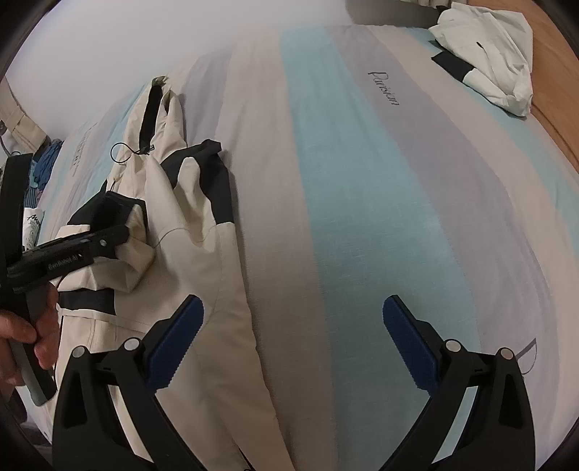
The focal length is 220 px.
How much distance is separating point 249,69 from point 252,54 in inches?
3.99

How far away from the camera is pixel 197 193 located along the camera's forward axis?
23.2 centimetres

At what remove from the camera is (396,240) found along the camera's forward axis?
22.0cm

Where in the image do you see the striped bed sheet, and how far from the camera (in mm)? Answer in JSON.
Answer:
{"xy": [362, 217], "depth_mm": 237}

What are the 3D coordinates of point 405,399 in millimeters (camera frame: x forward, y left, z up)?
(147, -96, -146)

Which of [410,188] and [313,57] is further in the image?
[313,57]

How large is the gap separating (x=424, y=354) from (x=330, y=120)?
1.111ft

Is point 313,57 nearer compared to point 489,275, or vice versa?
point 489,275

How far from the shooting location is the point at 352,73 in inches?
14.83

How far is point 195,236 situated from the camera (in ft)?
0.673

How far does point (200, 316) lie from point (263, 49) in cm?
67.7

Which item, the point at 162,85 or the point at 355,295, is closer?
the point at 355,295

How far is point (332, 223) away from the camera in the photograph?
0.779 feet

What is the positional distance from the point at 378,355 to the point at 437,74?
0.595m

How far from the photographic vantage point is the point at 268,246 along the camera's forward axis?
0.233 meters

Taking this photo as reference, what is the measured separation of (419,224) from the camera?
0.738ft

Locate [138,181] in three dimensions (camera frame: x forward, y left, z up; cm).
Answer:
(29.8, 27.0, 9.4)

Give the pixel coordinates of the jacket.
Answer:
[188,225]

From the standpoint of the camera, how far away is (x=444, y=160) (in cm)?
26.3
